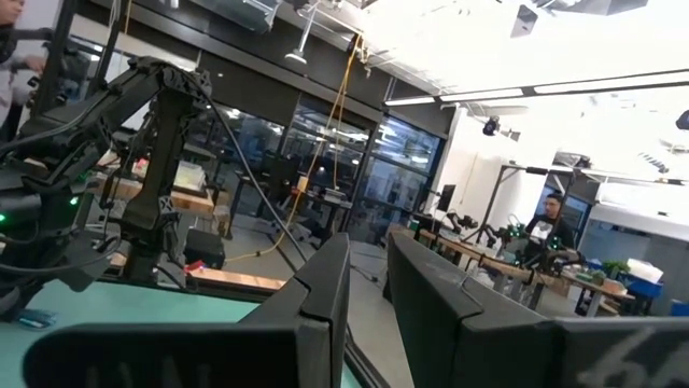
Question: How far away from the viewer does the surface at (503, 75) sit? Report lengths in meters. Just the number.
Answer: 3.966

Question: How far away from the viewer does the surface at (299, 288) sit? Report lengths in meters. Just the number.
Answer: 0.070

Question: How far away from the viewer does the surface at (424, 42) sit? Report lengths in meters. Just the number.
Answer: 4.041

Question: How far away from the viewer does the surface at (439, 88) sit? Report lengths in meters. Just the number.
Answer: 4.747

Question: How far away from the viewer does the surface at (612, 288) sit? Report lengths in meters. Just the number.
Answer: 3.710

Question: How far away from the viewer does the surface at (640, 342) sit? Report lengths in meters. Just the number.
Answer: 0.036

